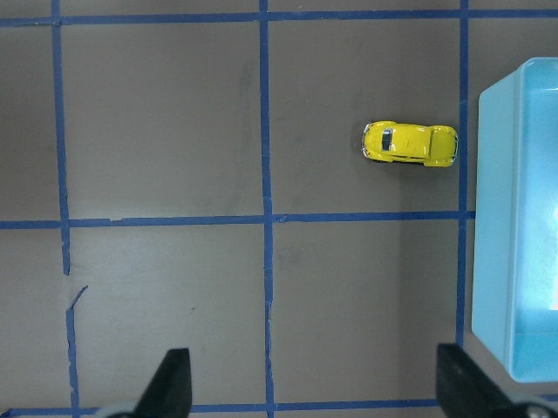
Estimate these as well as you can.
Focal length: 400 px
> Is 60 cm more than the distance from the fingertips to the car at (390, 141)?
Yes
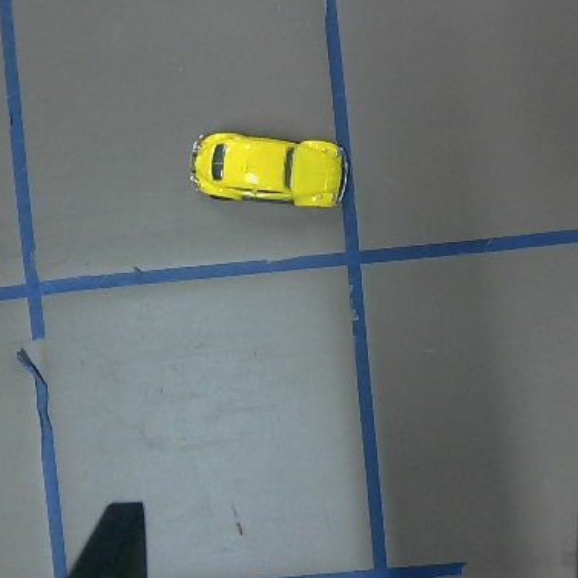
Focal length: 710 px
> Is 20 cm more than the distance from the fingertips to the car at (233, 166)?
No
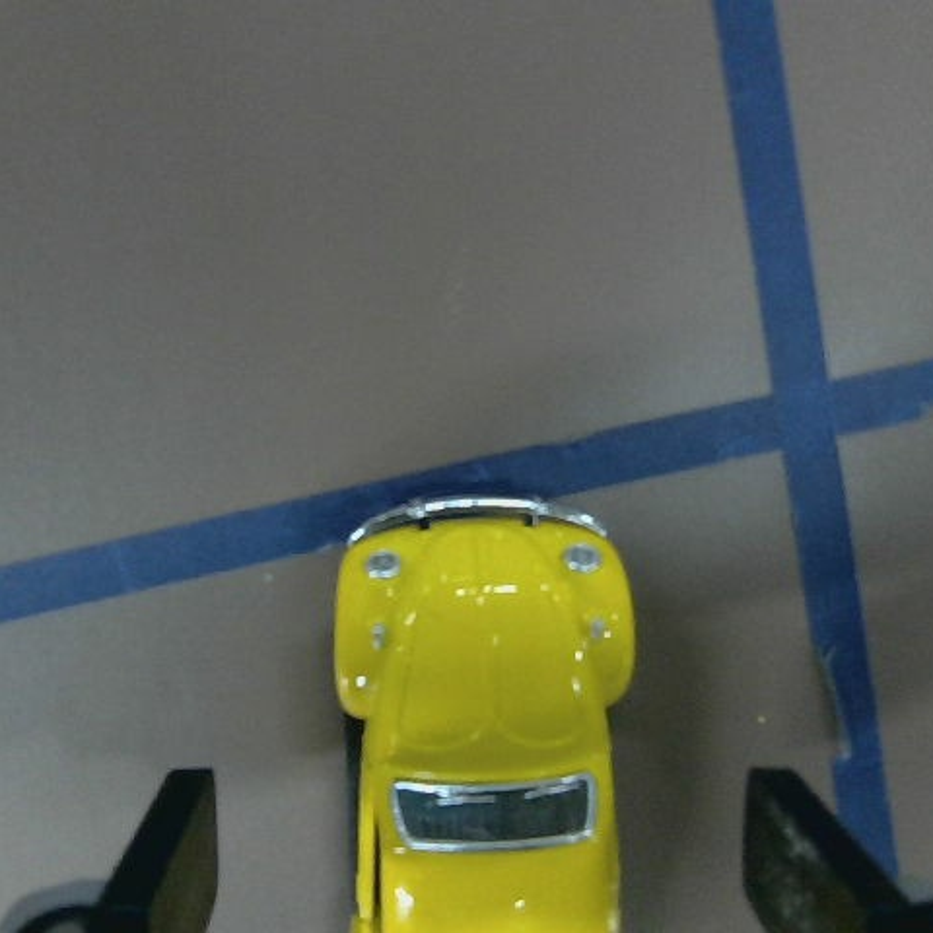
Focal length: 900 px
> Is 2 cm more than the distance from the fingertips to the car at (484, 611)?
No
